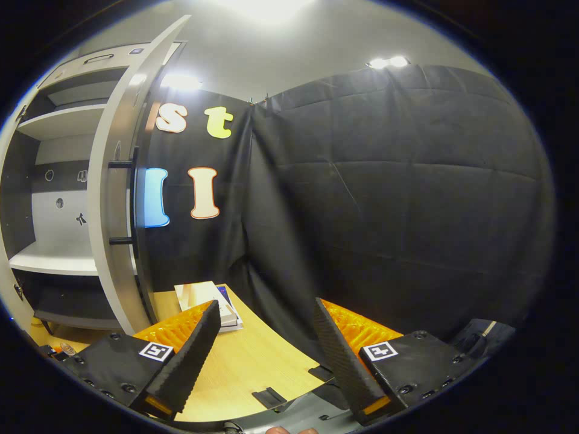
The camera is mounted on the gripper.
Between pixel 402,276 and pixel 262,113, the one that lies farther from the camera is pixel 262,113.
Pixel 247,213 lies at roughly 1069mm from the camera.
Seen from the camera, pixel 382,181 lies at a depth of 604mm.
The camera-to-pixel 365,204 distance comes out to 649mm.
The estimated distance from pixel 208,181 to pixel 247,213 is 298mm.
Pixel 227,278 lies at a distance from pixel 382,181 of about 1002mm.
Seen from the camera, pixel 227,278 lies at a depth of 1052mm.
